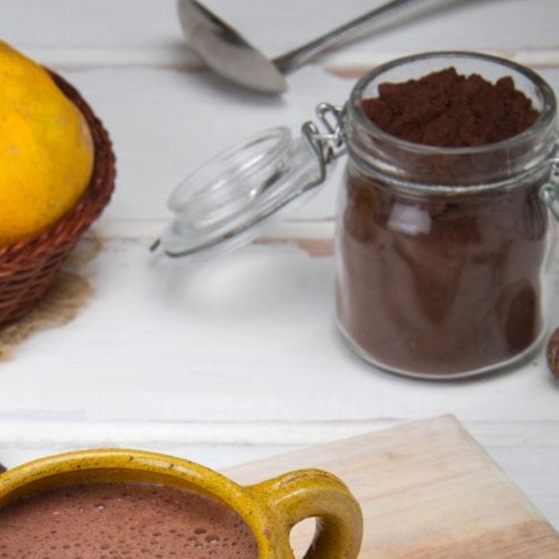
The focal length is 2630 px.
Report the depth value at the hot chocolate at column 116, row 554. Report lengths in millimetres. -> 674 millimetres.
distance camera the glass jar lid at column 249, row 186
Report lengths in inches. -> 36.4 inches.
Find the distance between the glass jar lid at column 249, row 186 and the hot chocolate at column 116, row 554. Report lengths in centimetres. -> 28.4 centimetres.
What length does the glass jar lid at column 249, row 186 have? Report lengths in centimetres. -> 7.8 centimetres.
